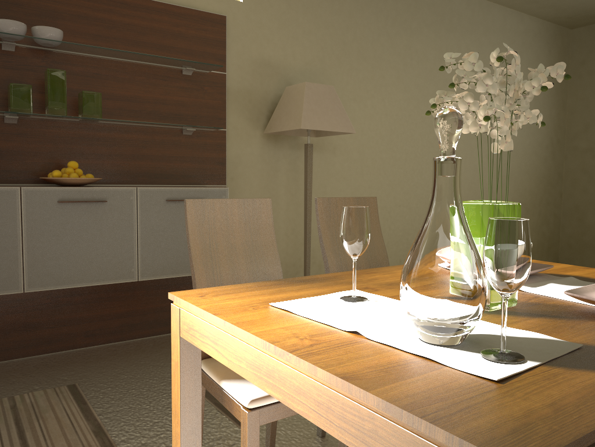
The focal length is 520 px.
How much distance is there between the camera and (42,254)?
9.22 feet

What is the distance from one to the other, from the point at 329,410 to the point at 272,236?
3.96ft

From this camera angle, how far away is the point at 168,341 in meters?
3.47

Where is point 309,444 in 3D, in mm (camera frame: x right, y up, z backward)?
(49, -913, -2128)

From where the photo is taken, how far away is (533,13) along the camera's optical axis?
5.82 meters

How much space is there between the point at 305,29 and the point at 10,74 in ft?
7.23

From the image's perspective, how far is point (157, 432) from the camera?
2222 millimetres

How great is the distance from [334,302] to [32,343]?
259 centimetres

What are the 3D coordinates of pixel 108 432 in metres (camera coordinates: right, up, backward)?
(-0.81, -0.90, -2.22)

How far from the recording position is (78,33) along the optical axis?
314 centimetres

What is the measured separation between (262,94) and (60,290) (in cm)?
200

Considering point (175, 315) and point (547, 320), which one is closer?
point (547, 320)

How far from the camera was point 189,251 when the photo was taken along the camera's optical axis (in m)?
1.79

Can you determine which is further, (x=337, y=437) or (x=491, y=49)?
(x=491, y=49)

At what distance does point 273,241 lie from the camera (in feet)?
6.50

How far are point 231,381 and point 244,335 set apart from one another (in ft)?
2.03

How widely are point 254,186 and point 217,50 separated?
1022 mm

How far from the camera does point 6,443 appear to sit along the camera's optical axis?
211cm

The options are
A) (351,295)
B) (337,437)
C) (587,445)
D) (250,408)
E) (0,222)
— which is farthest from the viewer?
(0,222)

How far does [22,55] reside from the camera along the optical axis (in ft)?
9.80

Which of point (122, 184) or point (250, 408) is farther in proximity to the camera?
point (122, 184)

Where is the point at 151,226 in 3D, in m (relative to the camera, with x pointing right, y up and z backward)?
(-0.89, -0.02, -3.15)

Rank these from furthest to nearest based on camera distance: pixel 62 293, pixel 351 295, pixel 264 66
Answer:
pixel 264 66 → pixel 62 293 → pixel 351 295
